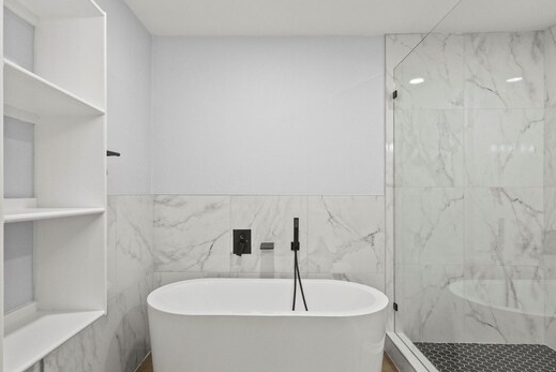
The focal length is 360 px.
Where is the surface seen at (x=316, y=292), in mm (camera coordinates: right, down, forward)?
(270, 744, 2496)

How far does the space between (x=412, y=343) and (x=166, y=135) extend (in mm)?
2252

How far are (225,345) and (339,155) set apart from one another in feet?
5.09

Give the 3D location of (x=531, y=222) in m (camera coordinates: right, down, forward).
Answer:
(0.93, 0.13, 1.33)

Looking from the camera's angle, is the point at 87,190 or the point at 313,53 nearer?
the point at 87,190

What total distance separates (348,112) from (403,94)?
393mm

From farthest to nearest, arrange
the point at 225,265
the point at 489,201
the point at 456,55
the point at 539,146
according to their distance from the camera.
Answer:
the point at 225,265
the point at 456,55
the point at 489,201
the point at 539,146

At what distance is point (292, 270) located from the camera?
2.63 metres

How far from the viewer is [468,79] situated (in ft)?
5.74

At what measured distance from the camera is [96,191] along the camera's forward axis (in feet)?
4.38

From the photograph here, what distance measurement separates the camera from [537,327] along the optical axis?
1308 mm

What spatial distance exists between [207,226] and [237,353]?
1099 millimetres

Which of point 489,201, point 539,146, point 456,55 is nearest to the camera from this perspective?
point 539,146

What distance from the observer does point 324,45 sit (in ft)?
8.91

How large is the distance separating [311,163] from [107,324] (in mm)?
1680

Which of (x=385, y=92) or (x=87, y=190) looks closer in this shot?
(x=87, y=190)

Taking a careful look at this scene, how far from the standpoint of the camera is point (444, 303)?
6.26 ft

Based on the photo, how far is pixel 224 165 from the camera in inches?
106

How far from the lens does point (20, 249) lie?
4.24ft

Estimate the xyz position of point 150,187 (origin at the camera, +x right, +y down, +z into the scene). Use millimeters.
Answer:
(-948, 9, 2656)

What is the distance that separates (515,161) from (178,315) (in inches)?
64.3

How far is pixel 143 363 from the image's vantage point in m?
2.38

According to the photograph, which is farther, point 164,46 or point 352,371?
point 164,46
